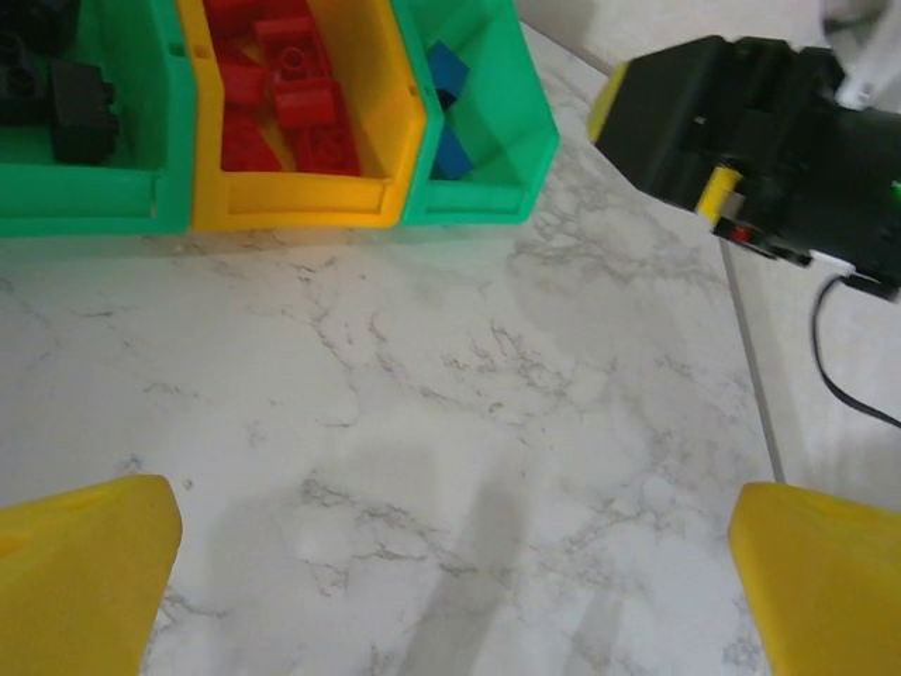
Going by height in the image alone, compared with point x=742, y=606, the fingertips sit higher.
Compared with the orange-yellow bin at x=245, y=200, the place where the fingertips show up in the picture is lower.
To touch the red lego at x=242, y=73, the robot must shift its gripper 0.11m to the left, 0.05m up and 0.25m forward.
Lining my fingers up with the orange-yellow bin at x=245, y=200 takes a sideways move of 0.10m to the left.
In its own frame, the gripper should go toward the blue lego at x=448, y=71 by 0.01m to the left and 0.04m up.
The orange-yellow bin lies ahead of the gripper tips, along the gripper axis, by 0.19m.
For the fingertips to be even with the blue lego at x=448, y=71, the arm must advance 0.37m.
